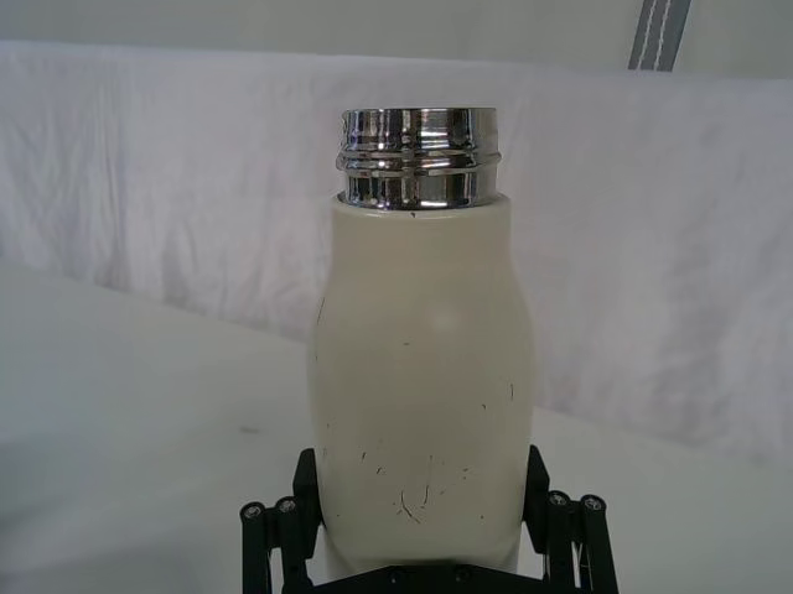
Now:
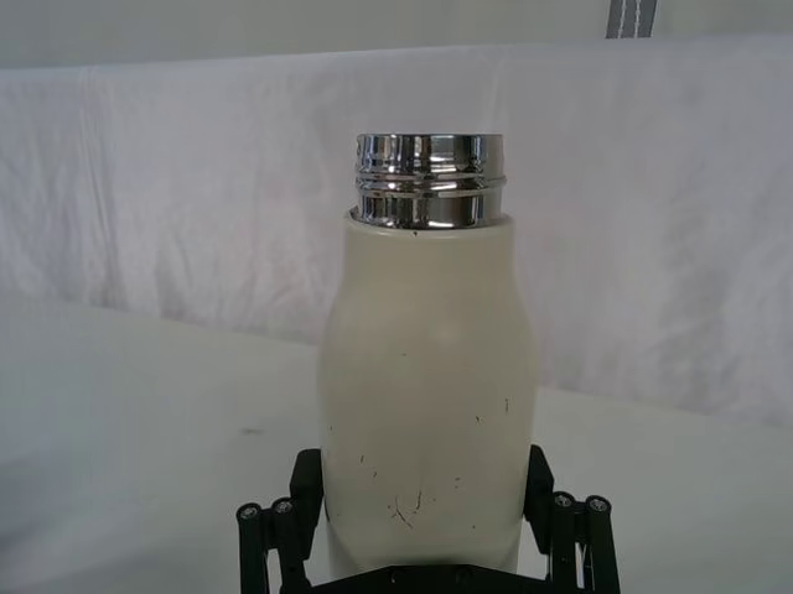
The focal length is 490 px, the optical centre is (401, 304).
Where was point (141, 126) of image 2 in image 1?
[159, 111]
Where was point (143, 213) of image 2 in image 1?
[154, 197]
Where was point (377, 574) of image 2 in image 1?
on the gripper
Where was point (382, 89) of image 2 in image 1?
[403, 97]
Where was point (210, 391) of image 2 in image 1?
[209, 385]
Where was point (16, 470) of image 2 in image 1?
[14, 452]
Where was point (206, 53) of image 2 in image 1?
[228, 40]
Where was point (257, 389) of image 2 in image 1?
[256, 386]
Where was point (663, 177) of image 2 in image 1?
[676, 210]
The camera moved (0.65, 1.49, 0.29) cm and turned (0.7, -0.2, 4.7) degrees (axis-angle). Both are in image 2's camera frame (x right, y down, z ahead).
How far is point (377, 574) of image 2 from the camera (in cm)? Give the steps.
In image 1: it moves with the camera, so can't triangulate
Depth ≈ 13.2 cm
